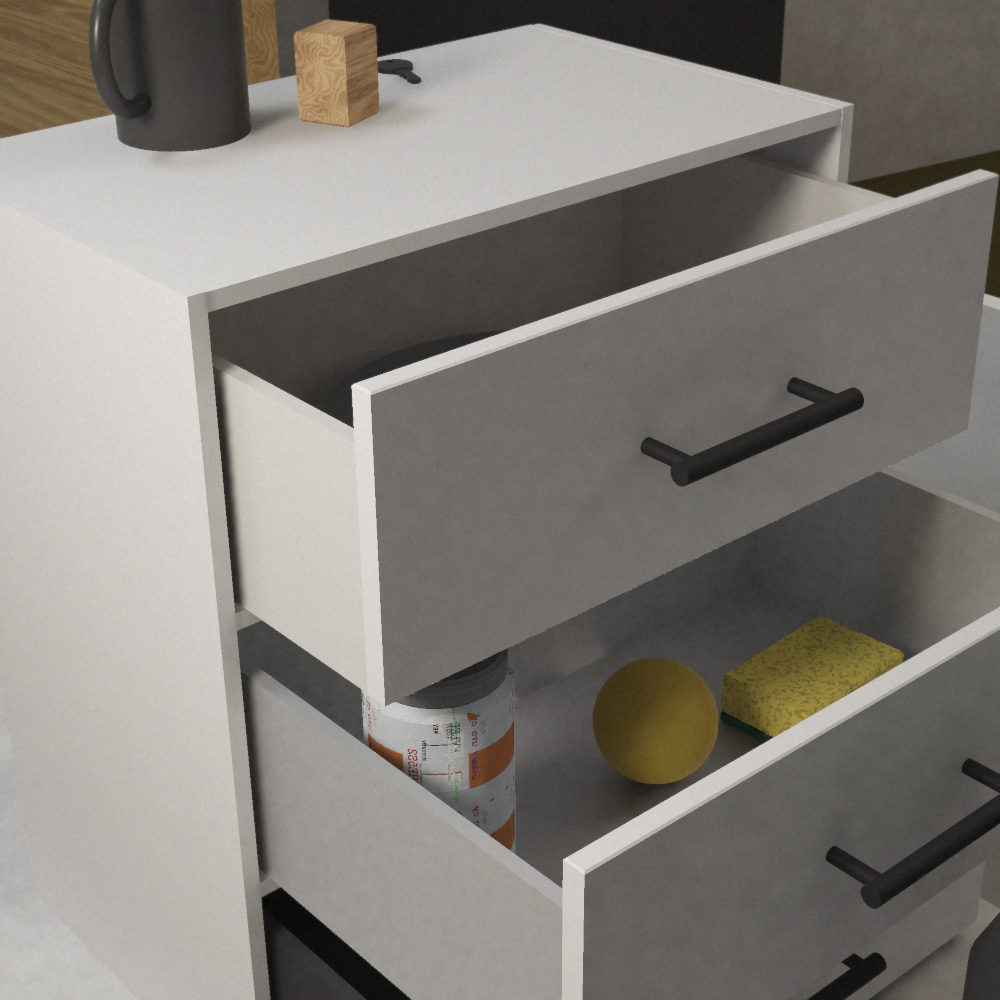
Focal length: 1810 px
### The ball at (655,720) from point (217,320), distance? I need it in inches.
12.2 inches

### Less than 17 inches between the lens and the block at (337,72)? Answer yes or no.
no

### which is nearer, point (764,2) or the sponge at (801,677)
the sponge at (801,677)

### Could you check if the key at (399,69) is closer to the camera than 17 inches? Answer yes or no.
no

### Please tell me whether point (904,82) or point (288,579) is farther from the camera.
point (904,82)

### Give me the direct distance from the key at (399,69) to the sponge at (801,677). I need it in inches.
16.6 inches

